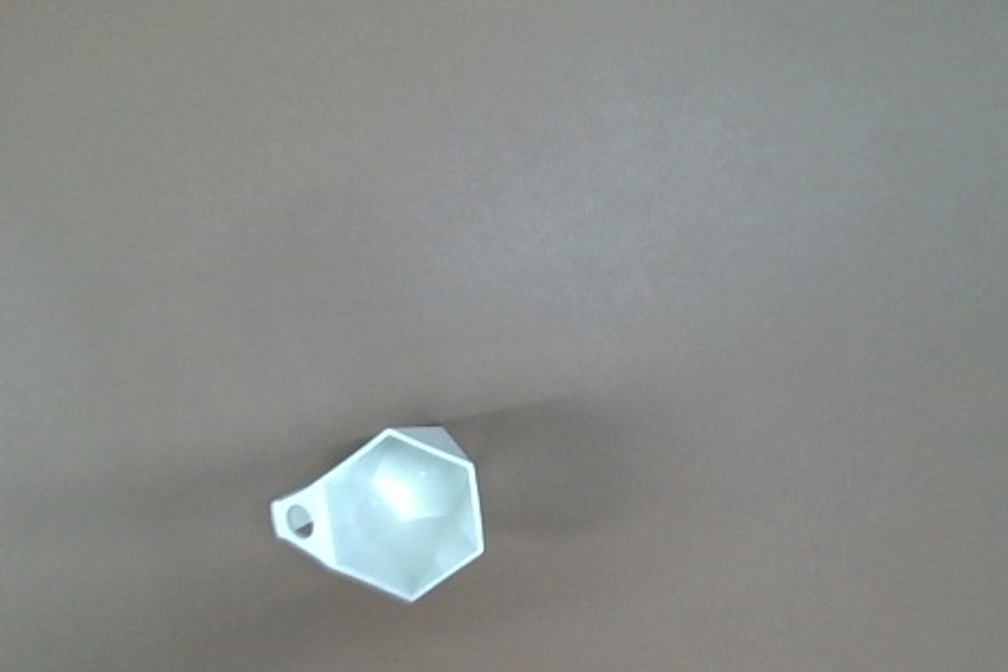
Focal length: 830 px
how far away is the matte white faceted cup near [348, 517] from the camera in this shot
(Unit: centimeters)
44.4 cm.
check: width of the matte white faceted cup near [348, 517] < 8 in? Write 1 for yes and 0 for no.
1
